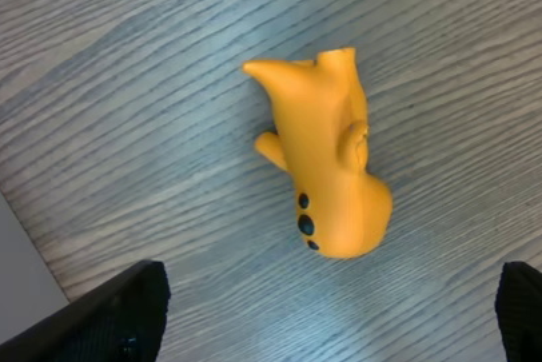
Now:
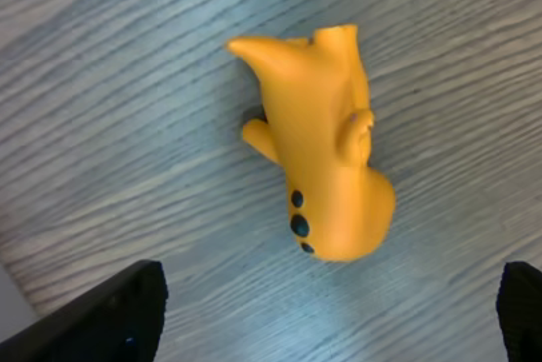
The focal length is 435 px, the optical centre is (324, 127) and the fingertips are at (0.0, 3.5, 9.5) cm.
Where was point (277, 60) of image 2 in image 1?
[285, 80]
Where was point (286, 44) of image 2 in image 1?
[293, 66]
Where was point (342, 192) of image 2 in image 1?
[343, 194]
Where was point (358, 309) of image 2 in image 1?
[362, 307]
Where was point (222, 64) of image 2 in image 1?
[237, 84]
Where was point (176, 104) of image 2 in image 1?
[197, 119]
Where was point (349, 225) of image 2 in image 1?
[350, 224]
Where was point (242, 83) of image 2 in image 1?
[255, 100]
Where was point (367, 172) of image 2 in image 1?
[366, 177]
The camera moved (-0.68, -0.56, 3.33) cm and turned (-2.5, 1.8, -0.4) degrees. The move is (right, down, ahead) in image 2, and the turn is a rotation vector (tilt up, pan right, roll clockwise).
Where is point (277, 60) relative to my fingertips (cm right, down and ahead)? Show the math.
In image 1: (285, 80)
Lens distortion: small
Corrected for the turn = (285, 80) rotated by (2.5, -1.8, 0.4) degrees = (271, 60)
Disparity in x = 271 - 277 = -6 px, too small to triangulate
Estimated depth ~ 22.3 cm
Right of the camera = (x - centre x) * depth / focal length = (277 - 324) * 22.3 / 435 = -2.4 cm
Down from the camera = (y - centre y) * depth / focal length = (60 - 127) * 22.3 / 435 = -3.4 cm
Offset = (right, down, depth) - fingertips = (-2.4, -3.4, 22.3) - (0.0, 3.5, 9.5) = (-2.4, -6.9, 12.8) cm
Between the fingers? no
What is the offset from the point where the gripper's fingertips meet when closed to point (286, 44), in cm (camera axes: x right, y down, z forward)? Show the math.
In image 1: (293, 66)
Lens distortion: small
Corrected for the turn = (293, 66) rotated by (2.5, -1.8, 0.4) degrees = (279, 46)
Disparity in x = 279 - 286 = -7 px, too small to triangulate
Estimated depth ~ 22.7 cm
Right of the camera = (x - centre x) * depth / focal length = (286 - 324) * 22.7 / 435 = -2.0 cm
Down from the camera = (y - centre y) * depth / focal length = (44 - 127) * 22.7 / 435 = -4.3 cm
Offset = (right, down, depth) - fingertips = (-2.0, -4.3, 22.7) - (0.0, 3.5, 9.5) = (-2.0, -7.8, 13.2) cm
Between the fingers? no
